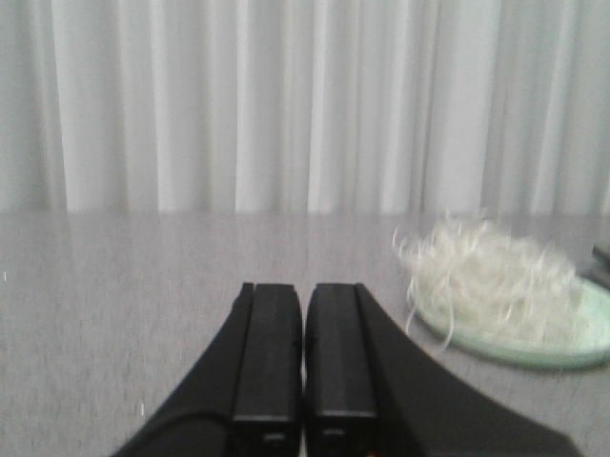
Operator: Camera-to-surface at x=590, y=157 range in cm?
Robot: The camera sees the surface at x=590, y=157 at a depth of 83.4 centimeters.
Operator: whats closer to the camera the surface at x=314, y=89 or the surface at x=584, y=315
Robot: Between the surface at x=314, y=89 and the surface at x=584, y=315, the one that comes first in depth is the surface at x=584, y=315.
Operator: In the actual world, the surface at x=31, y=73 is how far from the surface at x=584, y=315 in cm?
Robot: A straight line from the surface at x=31, y=73 to the surface at x=584, y=315 would be 83.3 centimeters long.
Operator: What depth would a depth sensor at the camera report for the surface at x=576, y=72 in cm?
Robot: The distance from the camera to the surface at x=576, y=72 is 79.6 centimeters.
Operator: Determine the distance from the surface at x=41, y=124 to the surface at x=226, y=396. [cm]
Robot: As the crow flies, the surface at x=41, y=124 to the surface at x=226, y=396 is 86.0 centimeters.
